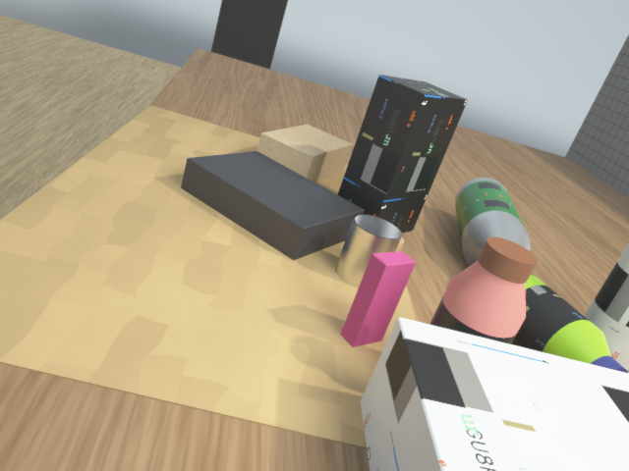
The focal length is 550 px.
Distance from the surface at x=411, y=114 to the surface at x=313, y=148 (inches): 6.5 inches
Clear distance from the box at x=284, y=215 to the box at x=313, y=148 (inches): 1.6 inches
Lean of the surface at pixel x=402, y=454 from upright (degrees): 0°
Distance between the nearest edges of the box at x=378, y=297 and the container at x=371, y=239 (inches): 2.2 inches
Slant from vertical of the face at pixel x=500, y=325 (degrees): 2°
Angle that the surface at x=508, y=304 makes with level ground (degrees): 64°
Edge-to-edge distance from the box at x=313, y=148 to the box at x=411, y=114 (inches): 2.5 inches
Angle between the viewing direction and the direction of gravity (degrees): 66°
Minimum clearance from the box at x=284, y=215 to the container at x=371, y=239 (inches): 0.9 inches
